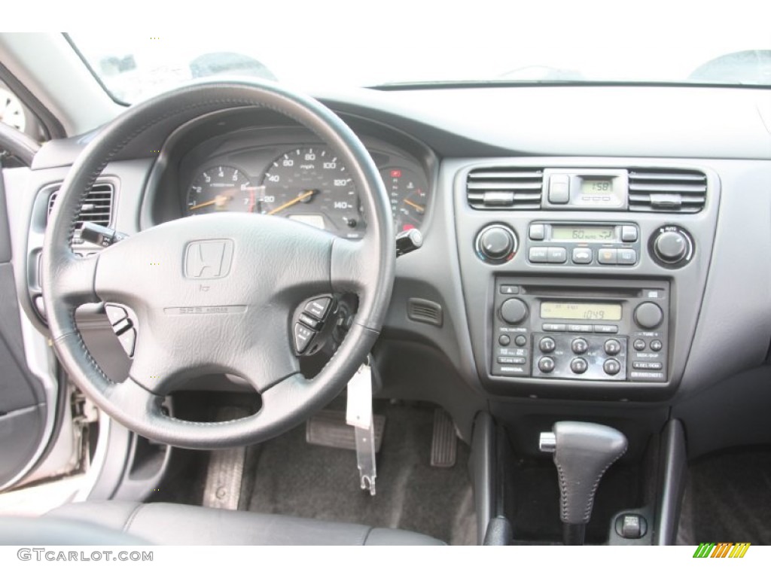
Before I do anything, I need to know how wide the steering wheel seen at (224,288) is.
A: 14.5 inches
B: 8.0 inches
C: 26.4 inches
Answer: A
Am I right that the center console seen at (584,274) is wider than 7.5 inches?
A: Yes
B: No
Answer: A
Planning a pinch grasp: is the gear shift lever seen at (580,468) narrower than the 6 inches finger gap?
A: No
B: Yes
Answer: B
